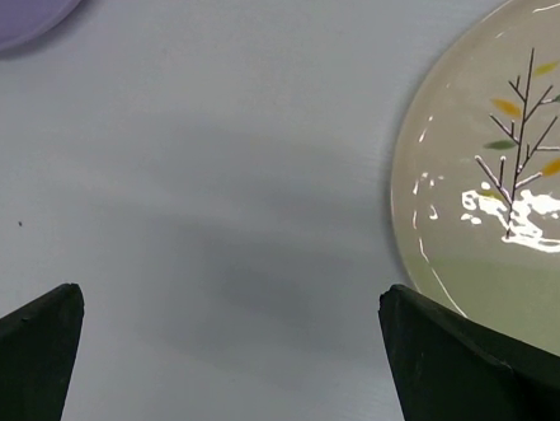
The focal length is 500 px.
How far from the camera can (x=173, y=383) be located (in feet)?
1.02

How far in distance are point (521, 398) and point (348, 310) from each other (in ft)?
0.68

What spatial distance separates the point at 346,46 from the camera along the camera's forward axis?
284mm

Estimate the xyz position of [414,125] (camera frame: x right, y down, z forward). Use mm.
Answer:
(70, -45, 270)

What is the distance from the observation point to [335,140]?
0.28 metres

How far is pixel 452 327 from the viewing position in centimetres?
10.8

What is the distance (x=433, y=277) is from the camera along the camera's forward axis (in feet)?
0.88

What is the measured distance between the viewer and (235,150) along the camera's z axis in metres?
0.30

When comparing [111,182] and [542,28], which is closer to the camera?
[542,28]

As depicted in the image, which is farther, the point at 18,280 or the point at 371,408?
the point at 18,280

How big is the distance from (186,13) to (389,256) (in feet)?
0.62

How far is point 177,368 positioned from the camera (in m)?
0.31

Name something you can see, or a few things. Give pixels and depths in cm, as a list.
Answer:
- cream sprig plate [535, 165]: 25.7 cm

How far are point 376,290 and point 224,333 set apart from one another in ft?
0.31

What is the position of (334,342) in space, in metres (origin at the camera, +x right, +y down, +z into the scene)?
(0.031, 0.075, 0.286)

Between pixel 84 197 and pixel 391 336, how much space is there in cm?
24.7

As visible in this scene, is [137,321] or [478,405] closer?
[478,405]

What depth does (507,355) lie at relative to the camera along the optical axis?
0.09m
